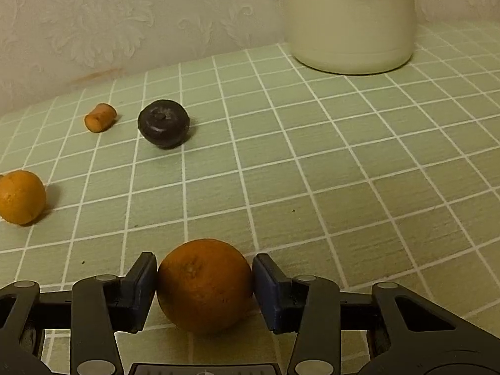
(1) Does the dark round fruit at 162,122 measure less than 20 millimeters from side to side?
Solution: No
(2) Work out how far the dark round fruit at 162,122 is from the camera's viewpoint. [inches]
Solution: Approx. 10.8 inches
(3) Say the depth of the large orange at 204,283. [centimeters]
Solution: Approx. 12.4 centimeters
